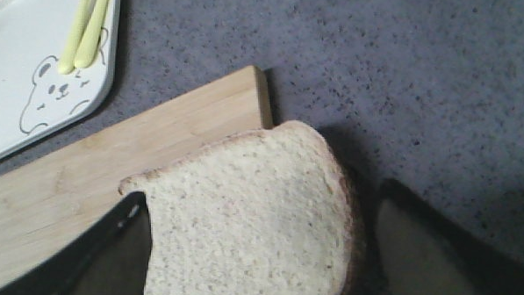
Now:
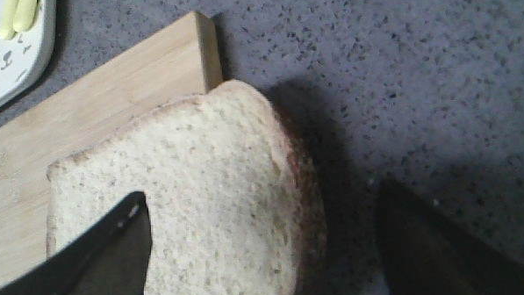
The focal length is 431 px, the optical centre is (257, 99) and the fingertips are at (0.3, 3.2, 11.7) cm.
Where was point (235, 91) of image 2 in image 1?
[295, 129]
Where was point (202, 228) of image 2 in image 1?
[265, 233]
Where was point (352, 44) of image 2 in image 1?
[384, 101]
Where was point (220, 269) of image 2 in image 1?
[282, 265]
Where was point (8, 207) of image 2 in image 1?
[65, 218]
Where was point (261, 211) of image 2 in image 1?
[317, 221]
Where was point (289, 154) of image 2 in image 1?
[341, 179]
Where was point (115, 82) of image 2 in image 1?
[178, 116]
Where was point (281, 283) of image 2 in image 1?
[333, 275]
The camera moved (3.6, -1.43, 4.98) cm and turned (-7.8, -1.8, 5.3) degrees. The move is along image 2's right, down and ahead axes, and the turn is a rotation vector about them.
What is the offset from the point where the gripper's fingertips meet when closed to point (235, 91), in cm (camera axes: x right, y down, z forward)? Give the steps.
Same point in image 1: (295, 129)
Lens distortion: small
With the camera's turn undone = (295, 129) rotated by (7.8, 1.8, -5.3) degrees = (309, 66)
Shift in x = 309 - 235 = 74 px
Pixels from centre = 309 - 257 = 52 px
Depth = (focal length * move right - pixels from centre * move ahead) / shift = (431 * 3.6 - 52 * 4.98) / 74 = (1551.6 - 258.96) / 74 = 1292.64 / 74 = 17.5 cm
Right of the camera = (x - centre x) * depth / focal length = (235 - 257) * 17.5 / 431 = -0.9 cm
Down from the camera = (y - centre y) * depth / focal length = (91 - 99) * 17.5 / 431 = -0.3 cm
From the fingertips = (right, down, depth) - fingertips = (-0.9, -0.3, 17.5) - (0.3, 3.2, 11.7) = (-1.2, -3.5, 5.8) cm
If I closed now, would that point be between the fingertips? no
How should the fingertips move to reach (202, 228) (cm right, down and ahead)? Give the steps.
Same point in image 1: (265, 233)
Lens distortion: small
With the camera's turn undone = (265, 233) rotated by (7.8, 1.8, -5.3) degrees = (287, 169)
Shift in x = 287 - 202 = 85 px
Pixels from centre = 287 - 257 = 30 px
Depth = (focal length * move right - pixels from centre * move ahead) / shift = (431 * 3.6 - 30 * 4.98) / 85 = (1551.6 - 149.4) / 85 = 1402.2 / 85 = 16.5 cm
Right of the camera = (x - centre x) * depth / focal length = (202 - 257) * 16.5 / 431 = -2.1 cm
Down from the camera = (y - centre y) * depth / focal length = (228 - 99) * 16.5 / 431 = 4.9 cm
From the fingertips = (right, down, depth) - fingertips = (-2.1, 4.9, 16.5) - (0.3, 3.2, 11.7) = (-2.4, 1.7, 4.8) cm
If I closed now, would that point be between the fingertips? no
